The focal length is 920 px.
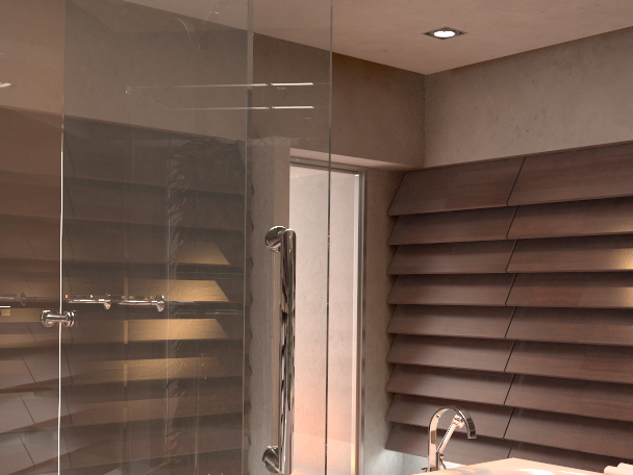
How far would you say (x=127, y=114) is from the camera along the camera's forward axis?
151 cm

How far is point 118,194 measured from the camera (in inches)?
59.1

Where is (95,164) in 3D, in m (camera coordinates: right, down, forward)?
(-0.35, -0.12, 1.50)

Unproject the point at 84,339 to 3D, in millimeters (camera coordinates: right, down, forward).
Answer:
(-367, 162, 1475)

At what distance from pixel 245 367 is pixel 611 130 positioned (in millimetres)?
3745

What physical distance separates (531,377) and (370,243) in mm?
1377

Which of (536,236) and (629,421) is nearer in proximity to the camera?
(629,421)

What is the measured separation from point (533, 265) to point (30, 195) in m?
3.96

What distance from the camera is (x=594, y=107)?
16.1 feet

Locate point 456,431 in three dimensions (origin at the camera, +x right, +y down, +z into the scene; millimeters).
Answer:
(853, 1182, 5530)

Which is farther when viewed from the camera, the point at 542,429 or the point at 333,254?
the point at 333,254

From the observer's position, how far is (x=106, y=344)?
4.87 ft

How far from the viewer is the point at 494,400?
5.21 metres

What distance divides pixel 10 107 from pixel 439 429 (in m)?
4.56

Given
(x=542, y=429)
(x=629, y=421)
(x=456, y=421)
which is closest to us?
(x=456, y=421)

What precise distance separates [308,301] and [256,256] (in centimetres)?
12

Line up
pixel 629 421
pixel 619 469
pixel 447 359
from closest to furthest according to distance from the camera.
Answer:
1. pixel 619 469
2. pixel 629 421
3. pixel 447 359

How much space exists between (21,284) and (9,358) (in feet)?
0.38

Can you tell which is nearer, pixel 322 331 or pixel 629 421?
pixel 322 331

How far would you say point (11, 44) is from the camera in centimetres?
148

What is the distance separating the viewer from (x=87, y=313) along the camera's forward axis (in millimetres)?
1479

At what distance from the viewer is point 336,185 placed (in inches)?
227

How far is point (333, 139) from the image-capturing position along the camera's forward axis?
5380 mm
